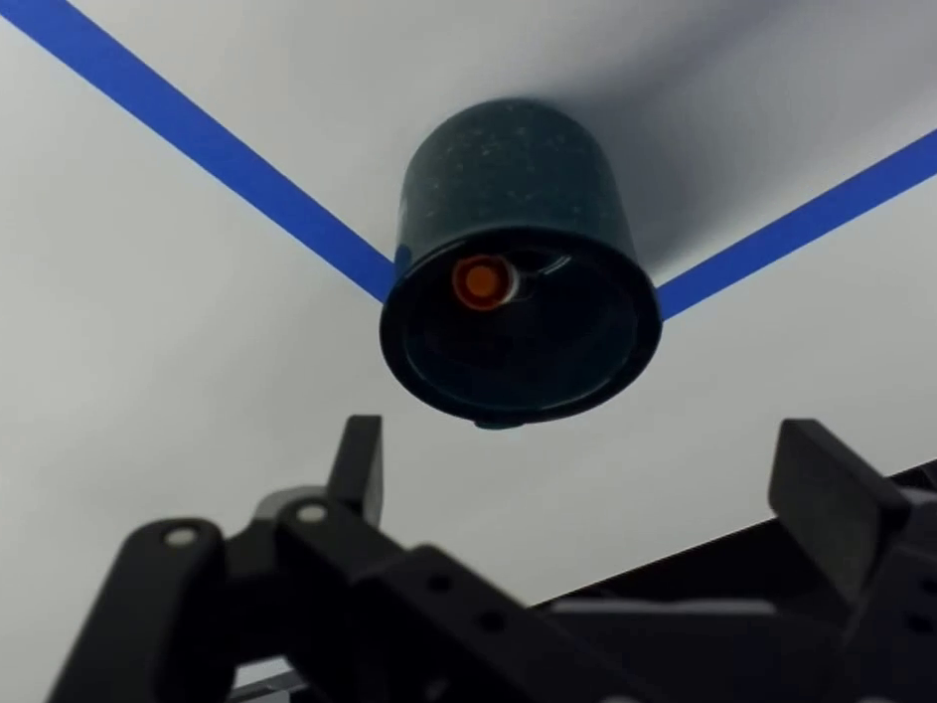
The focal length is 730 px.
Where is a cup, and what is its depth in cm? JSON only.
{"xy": [516, 175], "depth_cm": 26.6}
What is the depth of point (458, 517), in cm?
55.3
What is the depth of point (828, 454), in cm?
13.8
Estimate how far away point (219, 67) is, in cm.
29.8
